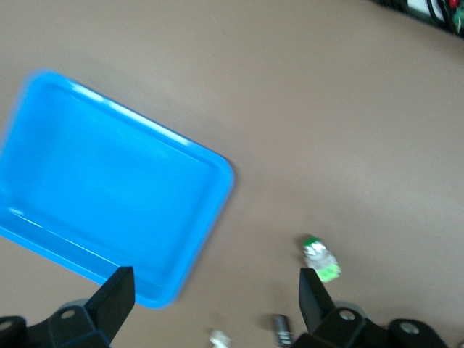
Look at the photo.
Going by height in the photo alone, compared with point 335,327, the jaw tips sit higher.
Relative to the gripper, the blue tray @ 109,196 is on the left.
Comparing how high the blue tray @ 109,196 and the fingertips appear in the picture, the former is higher.
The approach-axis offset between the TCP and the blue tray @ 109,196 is 28.3 centimeters.
